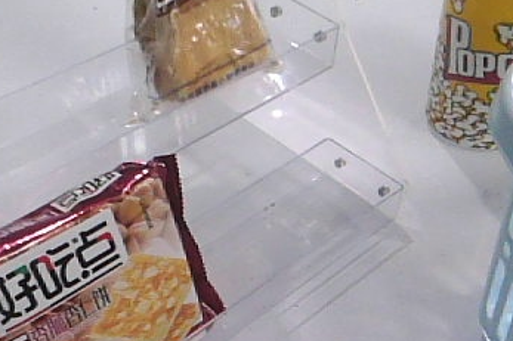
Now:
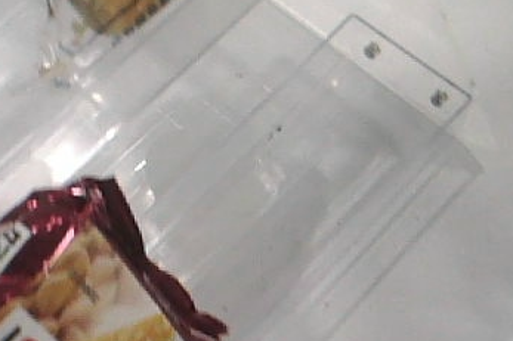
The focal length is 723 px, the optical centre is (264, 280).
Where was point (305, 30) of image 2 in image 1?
[291, 152]
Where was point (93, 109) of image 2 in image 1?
hidden
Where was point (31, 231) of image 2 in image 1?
[121, 174]
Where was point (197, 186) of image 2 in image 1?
[211, 233]
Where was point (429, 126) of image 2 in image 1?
[376, 213]
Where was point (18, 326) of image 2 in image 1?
[105, 221]
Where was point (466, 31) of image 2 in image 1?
[404, 163]
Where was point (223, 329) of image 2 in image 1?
[221, 308]
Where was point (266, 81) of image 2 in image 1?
[266, 179]
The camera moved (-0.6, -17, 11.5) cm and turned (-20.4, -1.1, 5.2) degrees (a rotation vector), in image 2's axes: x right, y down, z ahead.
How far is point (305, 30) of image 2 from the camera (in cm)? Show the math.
Same point in image 1: (291, 152)
Lens distortion: small
Without the rotation = (291, 152) rotated by (20.4, 1.1, -5.2) degrees = (284, -148)
Shift in y = -148 - 30 = -178 px
Pixels from centre = -148 - 280 = -428 px
Depth = (focal length * move down - pixels from centre * move ahead) / shift = (723 * (-17) - (-428) * 11.5) / (-178) = (-12291 - (-4922)) / (-178) = -7369 / (-178) = 41.4 cm
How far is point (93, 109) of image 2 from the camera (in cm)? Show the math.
Same point in image 1: hidden, so can't triangulate
Depth by eye ≈ 40.8 cm
